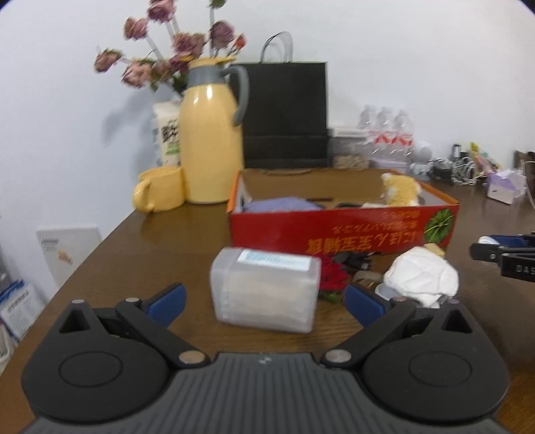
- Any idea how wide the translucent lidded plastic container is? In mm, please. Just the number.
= 85
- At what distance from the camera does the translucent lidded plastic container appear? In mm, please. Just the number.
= 183
